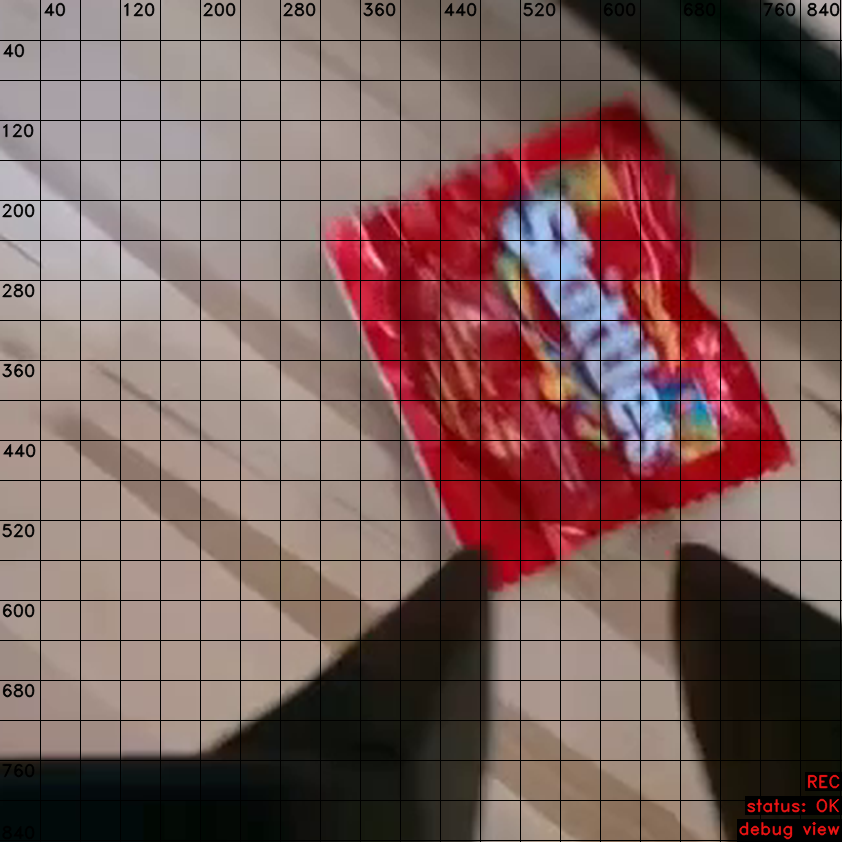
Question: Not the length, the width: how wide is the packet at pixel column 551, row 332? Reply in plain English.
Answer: I'd say 6.5 centimeters.

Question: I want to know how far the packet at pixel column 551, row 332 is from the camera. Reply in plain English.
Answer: 17.3 centimeters, roughly.

